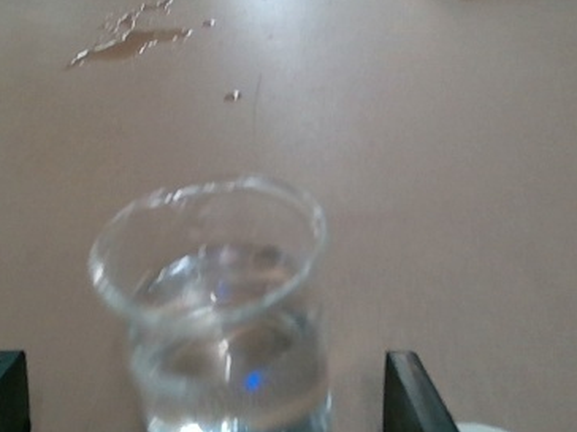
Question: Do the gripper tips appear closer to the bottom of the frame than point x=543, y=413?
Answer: No.

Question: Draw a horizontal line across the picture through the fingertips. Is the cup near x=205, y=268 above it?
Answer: Yes.

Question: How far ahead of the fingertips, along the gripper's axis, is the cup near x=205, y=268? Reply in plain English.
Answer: The axial distance from the jaws to the cup near x=205, y=268 is 44 millimeters.

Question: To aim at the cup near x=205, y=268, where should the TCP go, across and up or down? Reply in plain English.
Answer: The sideways and vertical offset from the gripper's axis to the cup near x=205, y=268 is 5 millimeters to the left and 13 millimeters up.

